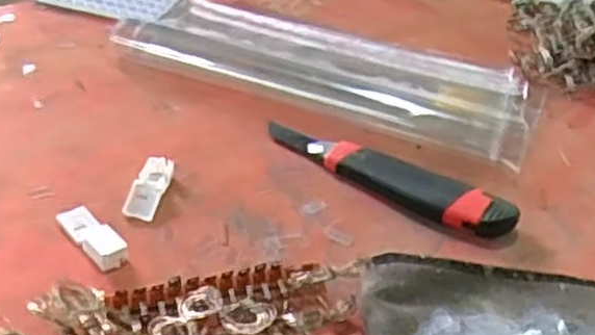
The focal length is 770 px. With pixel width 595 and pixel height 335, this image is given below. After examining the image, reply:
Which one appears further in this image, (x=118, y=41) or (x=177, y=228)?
(x=118, y=41)

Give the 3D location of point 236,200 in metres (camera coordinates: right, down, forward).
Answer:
(-0.041, 0.022, 0.523)

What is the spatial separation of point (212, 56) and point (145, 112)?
0.358 ft

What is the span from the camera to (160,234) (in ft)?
1.60

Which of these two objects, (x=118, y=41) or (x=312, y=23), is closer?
(x=118, y=41)

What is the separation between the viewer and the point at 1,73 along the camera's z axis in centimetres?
61.8

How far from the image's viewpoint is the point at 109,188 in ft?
1.68

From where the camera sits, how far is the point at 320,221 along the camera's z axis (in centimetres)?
51.4

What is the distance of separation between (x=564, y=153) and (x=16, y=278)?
418mm

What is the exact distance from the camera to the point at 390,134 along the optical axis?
1.990 ft

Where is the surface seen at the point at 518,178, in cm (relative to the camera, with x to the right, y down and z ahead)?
(16.8, 0.8, 57.6)

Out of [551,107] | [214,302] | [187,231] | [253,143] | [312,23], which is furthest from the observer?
[312,23]

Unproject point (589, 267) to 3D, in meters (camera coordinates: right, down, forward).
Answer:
(0.195, 0.067, 0.504)

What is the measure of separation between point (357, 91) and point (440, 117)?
77 mm

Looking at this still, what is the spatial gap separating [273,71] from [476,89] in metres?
0.18

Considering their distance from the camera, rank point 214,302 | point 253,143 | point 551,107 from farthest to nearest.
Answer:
1. point 551,107
2. point 253,143
3. point 214,302

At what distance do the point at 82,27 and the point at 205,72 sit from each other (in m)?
0.13

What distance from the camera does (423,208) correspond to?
52.6cm

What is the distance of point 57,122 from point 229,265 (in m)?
0.19

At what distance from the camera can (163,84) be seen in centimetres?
63.1

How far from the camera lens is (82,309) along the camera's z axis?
40.8 centimetres

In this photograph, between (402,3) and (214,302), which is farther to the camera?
(402,3)

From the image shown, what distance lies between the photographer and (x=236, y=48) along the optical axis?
692 mm
